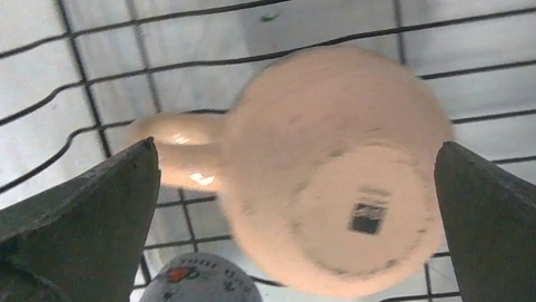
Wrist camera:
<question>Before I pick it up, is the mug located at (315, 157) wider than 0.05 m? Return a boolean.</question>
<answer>True</answer>
